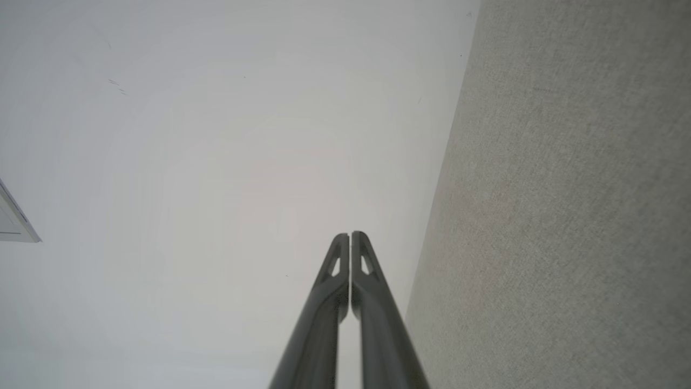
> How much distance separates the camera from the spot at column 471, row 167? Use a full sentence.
The range from the camera to the spot at column 471, row 167 is 0.300 meters.
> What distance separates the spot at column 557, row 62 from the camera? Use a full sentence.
The photo places the spot at column 557, row 62 at a depth of 0.178 meters.
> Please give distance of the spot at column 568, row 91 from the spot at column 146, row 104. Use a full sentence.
Measured in 3D, the distance from the spot at column 568, row 91 to the spot at column 146, row 104 is 0.562 meters.
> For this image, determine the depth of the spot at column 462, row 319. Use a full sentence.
Looking through the camera, the spot at column 462, row 319 is about 0.298 meters away.
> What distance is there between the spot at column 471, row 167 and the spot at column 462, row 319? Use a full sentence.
The direct distance between the spot at column 471, row 167 and the spot at column 462, row 319 works out to 0.172 meters.
